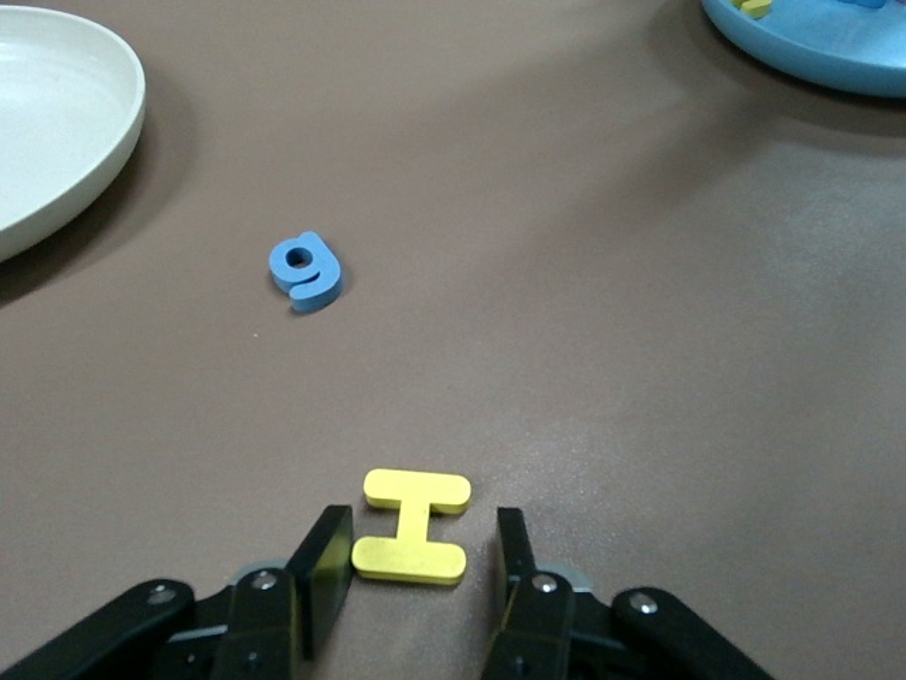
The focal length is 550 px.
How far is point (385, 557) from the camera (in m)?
0.150
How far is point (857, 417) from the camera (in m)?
0.186
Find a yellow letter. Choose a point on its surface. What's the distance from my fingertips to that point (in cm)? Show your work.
Where the fingertips would meet: pixel (423, 553), depth: about 16.4 cm
Yellow letter: pixel (412, 529), depth: about 15.4 cm
Forward = object depth - fingertip depth = 15.4 - 16.4 = -1.0 cm
Right of the fingertips: about -0.2 cm
Down from the fingertips: about -1.1 cm
Distance = sqrt(forward^2 + right^2 + down^2) = sqrt((-1.0)^2 + (-0.2)^2 + (-1.1)^2) = 1.5 cm
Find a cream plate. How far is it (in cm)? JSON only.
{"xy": [57, 142], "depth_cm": 25.9}
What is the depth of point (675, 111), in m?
0.286
